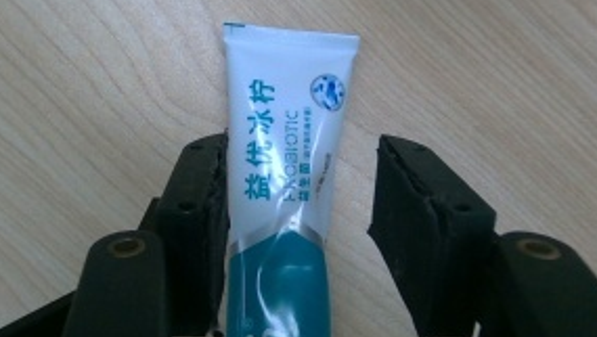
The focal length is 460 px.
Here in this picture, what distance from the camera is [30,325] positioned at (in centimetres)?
6.0

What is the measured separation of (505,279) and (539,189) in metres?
0.121

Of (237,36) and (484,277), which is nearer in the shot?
(484,277)

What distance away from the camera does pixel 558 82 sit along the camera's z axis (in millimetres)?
174

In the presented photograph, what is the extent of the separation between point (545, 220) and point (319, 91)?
0.097 meters

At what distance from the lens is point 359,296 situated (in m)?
0.164

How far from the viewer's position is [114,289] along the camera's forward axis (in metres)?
0.060

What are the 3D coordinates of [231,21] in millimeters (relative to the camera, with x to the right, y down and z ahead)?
(-24, -53, 160)

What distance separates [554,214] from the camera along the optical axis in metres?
0.173

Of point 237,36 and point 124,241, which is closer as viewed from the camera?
point 124,241

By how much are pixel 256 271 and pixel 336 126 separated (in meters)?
0.052

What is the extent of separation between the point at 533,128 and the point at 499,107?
0.048 ft

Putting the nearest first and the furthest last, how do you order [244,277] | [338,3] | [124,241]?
[124,241]
[244,277]
[338,3]

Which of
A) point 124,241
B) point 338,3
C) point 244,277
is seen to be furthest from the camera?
point 338,3

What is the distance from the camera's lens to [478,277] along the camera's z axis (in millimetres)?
75

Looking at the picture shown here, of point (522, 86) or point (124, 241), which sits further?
point (522, 86)

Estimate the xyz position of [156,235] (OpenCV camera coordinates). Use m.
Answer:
(-0.023, 0.011, 0.072)

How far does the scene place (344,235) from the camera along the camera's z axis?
0.164 meters

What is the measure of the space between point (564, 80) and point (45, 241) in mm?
196

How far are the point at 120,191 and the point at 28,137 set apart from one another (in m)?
0.037

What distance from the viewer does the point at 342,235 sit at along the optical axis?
0.164 metres

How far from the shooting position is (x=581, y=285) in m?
0.063

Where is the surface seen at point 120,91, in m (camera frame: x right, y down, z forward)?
(-0.063, -0.027, 0.155)
